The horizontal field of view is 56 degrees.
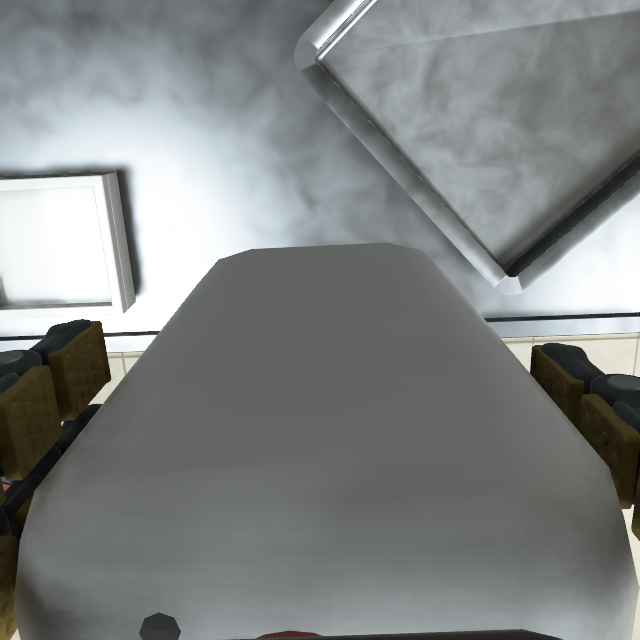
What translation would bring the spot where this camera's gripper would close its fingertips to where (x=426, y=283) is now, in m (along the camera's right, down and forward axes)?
(0.036, -0.032, 0.033)

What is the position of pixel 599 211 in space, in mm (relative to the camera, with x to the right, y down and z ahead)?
(330, -128, 703)

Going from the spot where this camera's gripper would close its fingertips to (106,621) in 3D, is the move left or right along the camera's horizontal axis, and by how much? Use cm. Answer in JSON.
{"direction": "left", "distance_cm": 3.4}

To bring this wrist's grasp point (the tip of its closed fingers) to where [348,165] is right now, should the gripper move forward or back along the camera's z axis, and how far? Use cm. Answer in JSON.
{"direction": "forward", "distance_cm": 56.6}

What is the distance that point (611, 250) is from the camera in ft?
2.504

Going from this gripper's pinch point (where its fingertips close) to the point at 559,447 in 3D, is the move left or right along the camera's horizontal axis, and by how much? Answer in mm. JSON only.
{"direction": "right", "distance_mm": 42}

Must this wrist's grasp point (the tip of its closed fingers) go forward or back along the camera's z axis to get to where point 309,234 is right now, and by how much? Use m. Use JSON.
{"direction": "forward", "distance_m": 0.593}

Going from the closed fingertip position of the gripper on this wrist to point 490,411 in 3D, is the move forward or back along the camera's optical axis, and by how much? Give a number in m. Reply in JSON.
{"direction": "back", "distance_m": 0.058}

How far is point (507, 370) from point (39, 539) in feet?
0.321

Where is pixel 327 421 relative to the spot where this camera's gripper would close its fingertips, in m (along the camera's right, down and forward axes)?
(0.001, -0.001, -0.059)

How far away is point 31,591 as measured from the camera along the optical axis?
0.330 feet

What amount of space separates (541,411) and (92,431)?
0.283 ft

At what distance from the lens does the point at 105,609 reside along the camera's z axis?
0.093 meters

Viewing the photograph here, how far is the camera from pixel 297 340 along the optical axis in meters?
0.148

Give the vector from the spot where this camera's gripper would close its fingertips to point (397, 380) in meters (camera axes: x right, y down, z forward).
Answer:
(0.016, -0.008, -0.046)

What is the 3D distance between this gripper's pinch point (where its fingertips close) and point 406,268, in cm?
7.0

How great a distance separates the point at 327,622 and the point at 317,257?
0.165 meters

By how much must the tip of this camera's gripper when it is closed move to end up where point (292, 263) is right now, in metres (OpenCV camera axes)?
(-0.011, -0.042, 0.064)

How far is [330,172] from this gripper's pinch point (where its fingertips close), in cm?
60.4

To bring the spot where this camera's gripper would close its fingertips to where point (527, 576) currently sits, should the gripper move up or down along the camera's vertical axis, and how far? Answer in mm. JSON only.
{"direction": "down", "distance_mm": 19}
